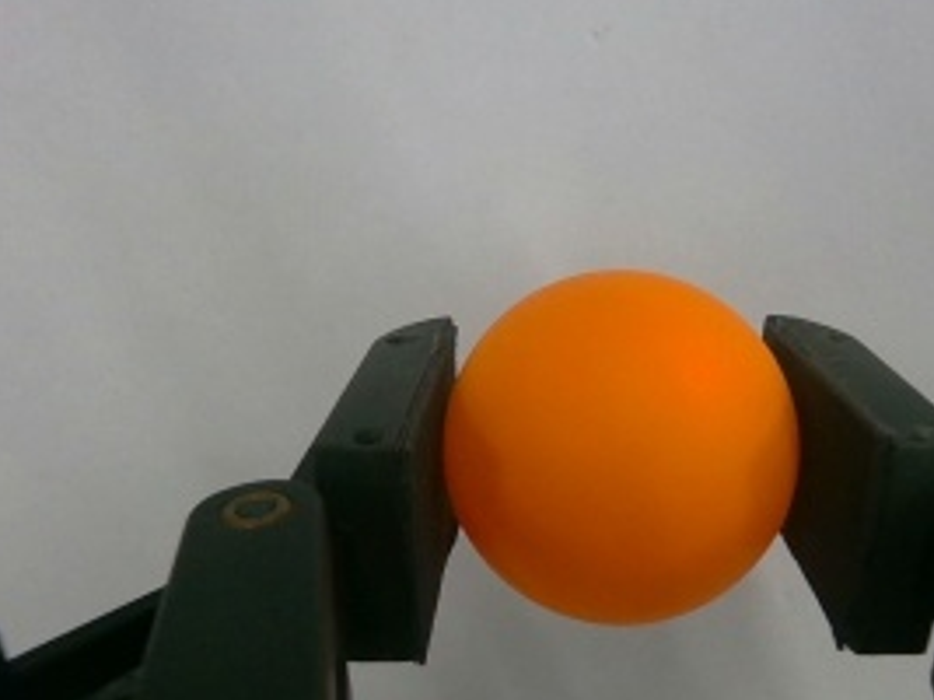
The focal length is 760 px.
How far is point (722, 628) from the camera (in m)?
0.15
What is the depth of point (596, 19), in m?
0.15
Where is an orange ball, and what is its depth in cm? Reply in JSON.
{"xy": [620, 428], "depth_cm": 8.4}
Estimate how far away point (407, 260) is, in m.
0.15
